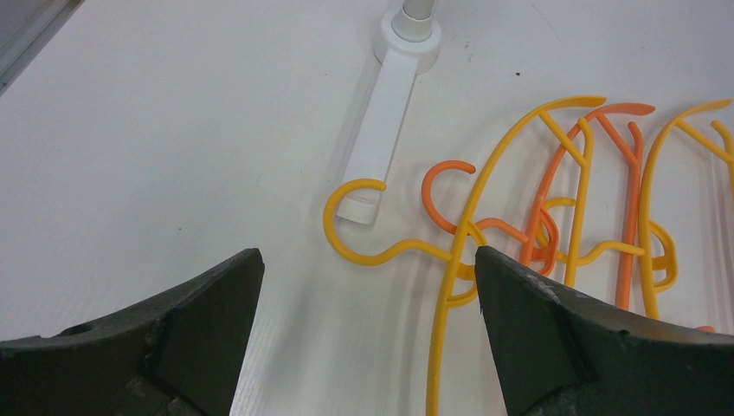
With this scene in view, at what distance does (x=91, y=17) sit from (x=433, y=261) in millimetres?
343

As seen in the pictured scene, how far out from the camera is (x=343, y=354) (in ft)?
0.785

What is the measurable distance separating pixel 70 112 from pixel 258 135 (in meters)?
0.136

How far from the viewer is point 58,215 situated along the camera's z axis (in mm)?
243

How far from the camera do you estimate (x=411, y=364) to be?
244 mm

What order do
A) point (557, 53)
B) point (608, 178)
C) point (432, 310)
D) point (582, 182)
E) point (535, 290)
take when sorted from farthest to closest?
point (557, 53) → point (608, 178) → point (582, 182) → point (432, 310) → point (535, 290)

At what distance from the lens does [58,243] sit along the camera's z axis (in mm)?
236

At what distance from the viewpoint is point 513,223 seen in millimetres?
298

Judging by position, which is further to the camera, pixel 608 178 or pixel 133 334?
pixel 608 178

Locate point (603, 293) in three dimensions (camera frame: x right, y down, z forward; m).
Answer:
(0.178, 0.065, 0.286)

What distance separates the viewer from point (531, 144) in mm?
332

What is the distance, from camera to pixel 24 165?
25.2 centimetres

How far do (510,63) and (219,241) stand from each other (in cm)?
31.2

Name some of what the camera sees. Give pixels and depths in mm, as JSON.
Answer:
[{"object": "rack", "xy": [386, 112], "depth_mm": 297}]

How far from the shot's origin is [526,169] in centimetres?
32.1

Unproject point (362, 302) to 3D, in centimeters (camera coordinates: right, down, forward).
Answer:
(-0.7, 6.4, 25.4)

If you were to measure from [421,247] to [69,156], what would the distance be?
0.829ft

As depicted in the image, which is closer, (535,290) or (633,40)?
(535,290)
